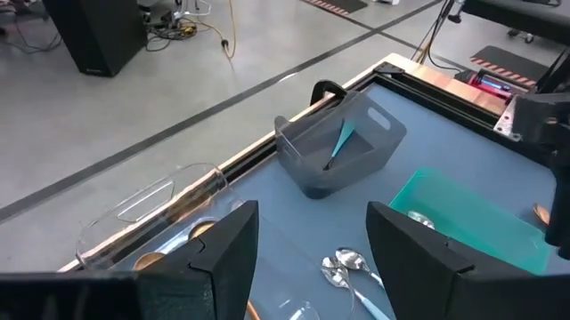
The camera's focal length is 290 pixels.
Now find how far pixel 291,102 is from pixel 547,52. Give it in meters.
2.705 meters.
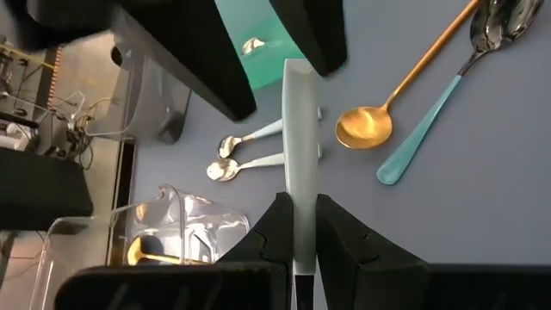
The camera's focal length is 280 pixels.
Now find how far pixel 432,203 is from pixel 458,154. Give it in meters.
0.045 meters.
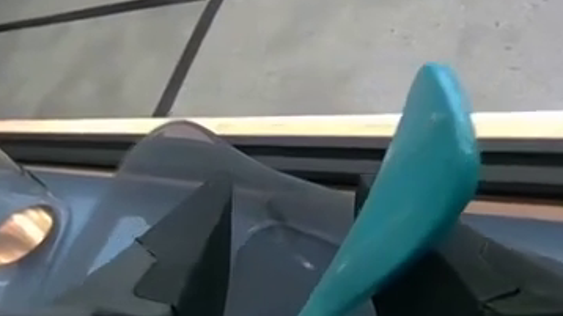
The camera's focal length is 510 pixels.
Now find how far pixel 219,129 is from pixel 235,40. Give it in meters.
1.470 meters.
